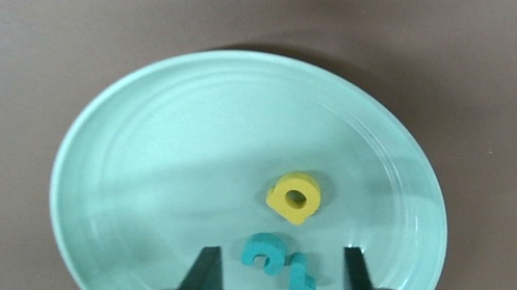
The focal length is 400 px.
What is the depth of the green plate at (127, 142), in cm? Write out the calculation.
True size ≈ 19.2 cm
Edge pixels: (50, 205), (444, 205)
Size in pixels = 444 - 50 = 394 px
Depth = focal length × true size / size in pixels = 400 × 19.2 / 394 = 19.5 cm
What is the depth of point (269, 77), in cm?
18.4
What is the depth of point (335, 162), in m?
0.20
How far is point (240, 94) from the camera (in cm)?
19.0
